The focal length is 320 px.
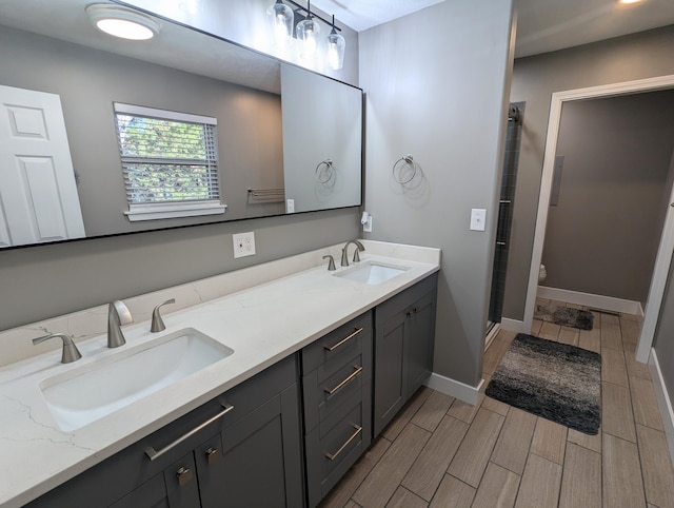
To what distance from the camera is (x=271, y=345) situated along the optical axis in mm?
1071

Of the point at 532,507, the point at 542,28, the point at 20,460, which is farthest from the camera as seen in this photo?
the point at 542,28

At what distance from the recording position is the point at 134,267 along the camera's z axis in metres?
1.25

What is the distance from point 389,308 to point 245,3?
1557 millimetres

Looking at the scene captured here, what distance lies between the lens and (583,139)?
3.40 meters

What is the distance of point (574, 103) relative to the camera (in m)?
3.34

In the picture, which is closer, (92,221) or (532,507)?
(92,221)

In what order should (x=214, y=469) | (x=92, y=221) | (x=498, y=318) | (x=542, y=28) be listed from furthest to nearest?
(x=498, y=318)
(x=542, y=28)
(x=92, y=221)
(x=214, y=469)

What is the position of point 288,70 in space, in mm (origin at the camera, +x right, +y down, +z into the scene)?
(-255, -956, 1682)

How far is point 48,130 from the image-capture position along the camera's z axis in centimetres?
99

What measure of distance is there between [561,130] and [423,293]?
2.97m

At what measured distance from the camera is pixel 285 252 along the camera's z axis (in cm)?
186

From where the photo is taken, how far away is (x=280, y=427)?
110cm

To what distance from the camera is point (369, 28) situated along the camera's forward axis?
207cm

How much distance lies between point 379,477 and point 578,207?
3503mm

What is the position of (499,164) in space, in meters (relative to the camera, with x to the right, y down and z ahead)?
(0.90, -0.49, 1.80)

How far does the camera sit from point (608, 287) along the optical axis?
351 centimetres

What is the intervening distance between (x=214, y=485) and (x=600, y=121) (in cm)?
435

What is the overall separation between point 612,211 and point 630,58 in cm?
158

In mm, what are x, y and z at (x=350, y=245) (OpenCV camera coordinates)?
(93, -63, 2281)

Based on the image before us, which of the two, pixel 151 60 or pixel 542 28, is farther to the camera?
pixel 542 28

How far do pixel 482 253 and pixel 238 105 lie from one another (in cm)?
152

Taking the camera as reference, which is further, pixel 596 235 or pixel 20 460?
pixel 596 235
